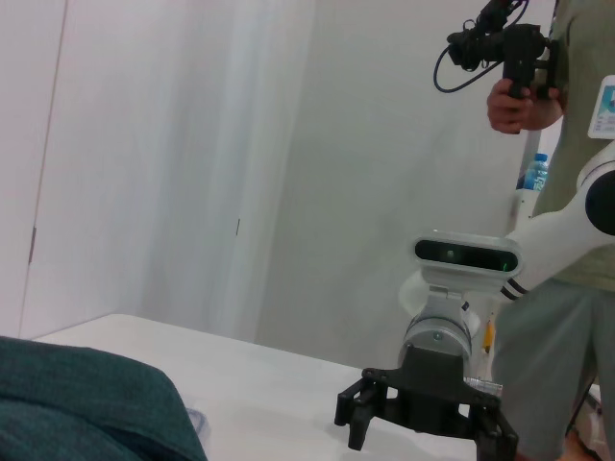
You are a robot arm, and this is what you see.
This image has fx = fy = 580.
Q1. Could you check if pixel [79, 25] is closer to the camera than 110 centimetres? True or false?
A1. true

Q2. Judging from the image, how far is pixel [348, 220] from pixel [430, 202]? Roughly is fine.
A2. approximately 24 centimetres

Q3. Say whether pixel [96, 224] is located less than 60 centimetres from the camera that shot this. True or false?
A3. false

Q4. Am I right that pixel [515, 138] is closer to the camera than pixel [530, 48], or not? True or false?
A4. false

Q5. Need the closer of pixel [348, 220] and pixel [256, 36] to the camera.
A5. pixel [256, 36]

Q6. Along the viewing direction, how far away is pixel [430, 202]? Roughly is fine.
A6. approximately 170 centimetres

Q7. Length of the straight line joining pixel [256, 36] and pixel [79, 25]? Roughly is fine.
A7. approximately 59 centimetres

